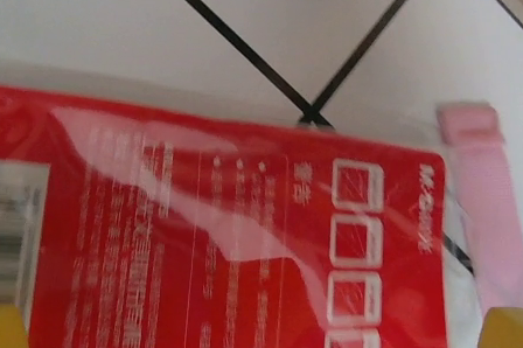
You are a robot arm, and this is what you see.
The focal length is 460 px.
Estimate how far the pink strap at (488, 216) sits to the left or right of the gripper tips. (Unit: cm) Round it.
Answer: Right: 9 centimetres
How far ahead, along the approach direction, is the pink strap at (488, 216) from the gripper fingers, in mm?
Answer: 71 millimetres
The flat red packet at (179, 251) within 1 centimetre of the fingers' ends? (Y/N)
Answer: N
